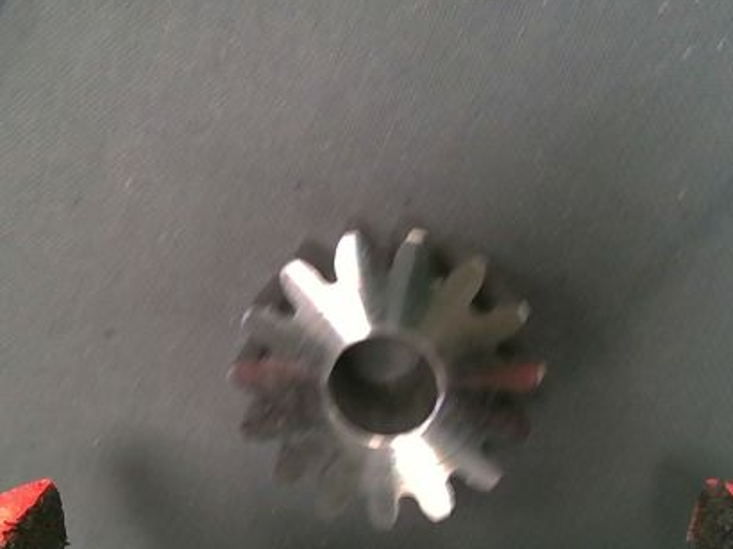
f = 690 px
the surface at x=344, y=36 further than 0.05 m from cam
Yes.
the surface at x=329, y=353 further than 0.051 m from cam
Yes.
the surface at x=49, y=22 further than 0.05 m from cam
Yes.
